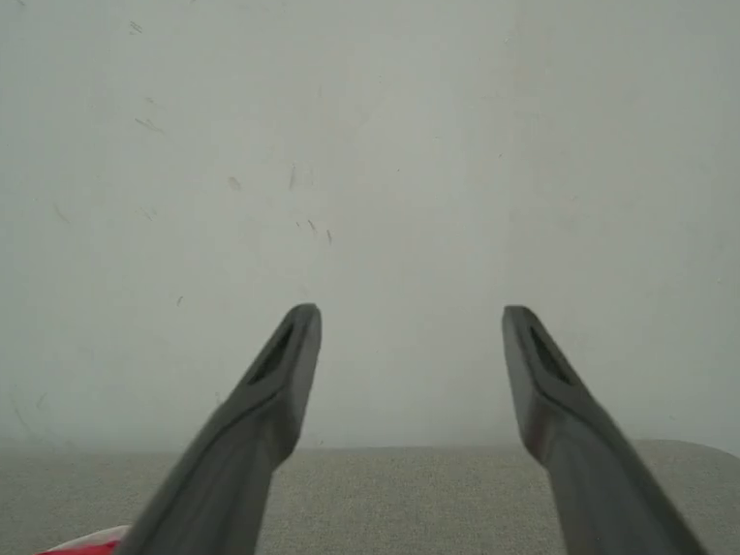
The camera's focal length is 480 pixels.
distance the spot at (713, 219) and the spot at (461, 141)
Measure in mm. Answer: 296 mm
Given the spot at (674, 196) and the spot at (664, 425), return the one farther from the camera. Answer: the spot at (664, 425)
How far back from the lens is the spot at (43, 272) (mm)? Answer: 577 mm
